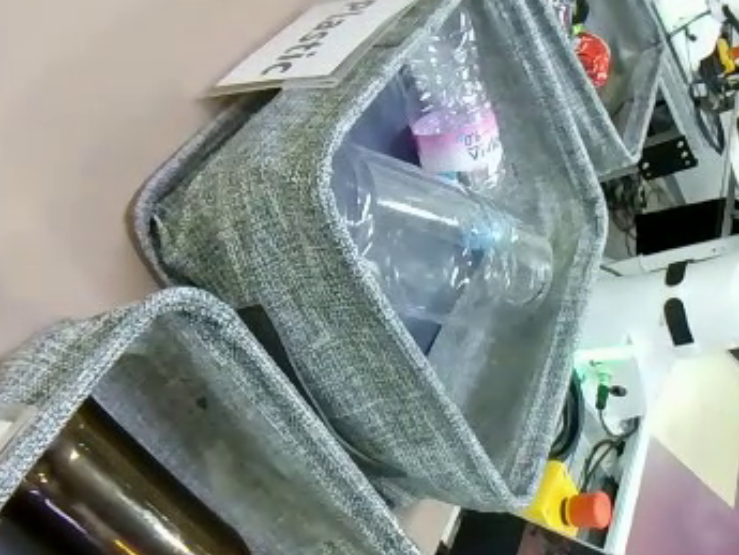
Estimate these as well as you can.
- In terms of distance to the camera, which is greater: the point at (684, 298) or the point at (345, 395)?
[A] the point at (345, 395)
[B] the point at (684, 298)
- [B]
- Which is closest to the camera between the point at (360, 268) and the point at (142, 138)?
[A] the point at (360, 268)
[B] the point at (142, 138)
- [A]
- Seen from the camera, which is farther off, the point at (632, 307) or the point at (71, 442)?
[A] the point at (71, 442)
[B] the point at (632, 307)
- [B]
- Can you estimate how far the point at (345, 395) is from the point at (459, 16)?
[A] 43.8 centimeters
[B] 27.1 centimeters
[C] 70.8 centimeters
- [B]
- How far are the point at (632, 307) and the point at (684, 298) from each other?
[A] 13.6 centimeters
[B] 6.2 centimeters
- [B]
